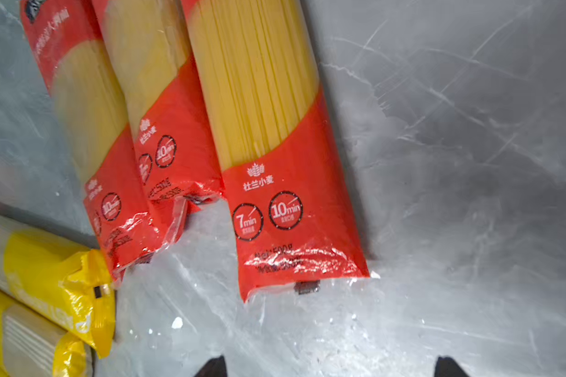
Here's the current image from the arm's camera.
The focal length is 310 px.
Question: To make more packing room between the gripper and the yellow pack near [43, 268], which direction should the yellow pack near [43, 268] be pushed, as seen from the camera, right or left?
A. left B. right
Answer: A. left

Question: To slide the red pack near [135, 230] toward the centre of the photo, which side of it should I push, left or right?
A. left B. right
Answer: A. left

